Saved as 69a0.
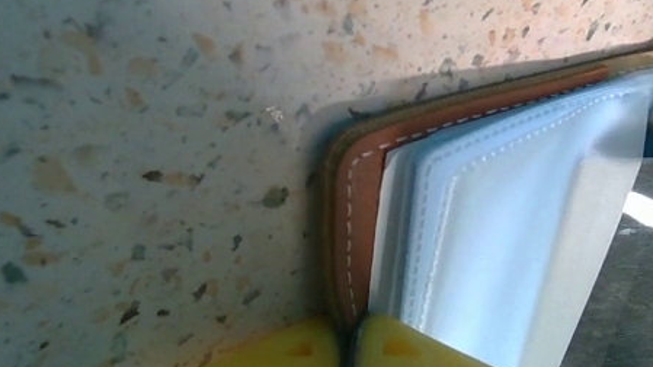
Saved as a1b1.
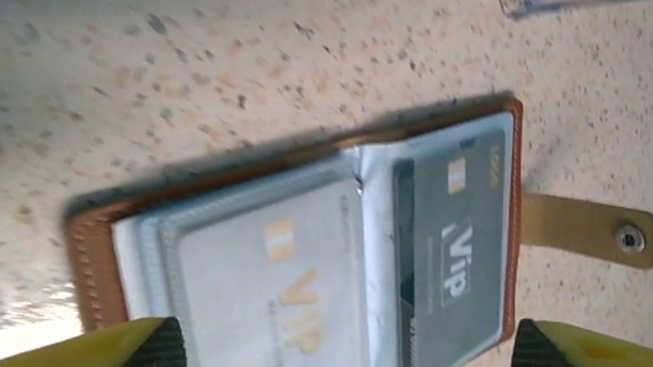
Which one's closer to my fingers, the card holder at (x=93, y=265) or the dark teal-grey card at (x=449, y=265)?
Looks like the card holder.
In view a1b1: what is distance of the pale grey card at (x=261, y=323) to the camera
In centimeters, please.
The camera is 15.3 cm from the pale grey card at (x=261, y=323).
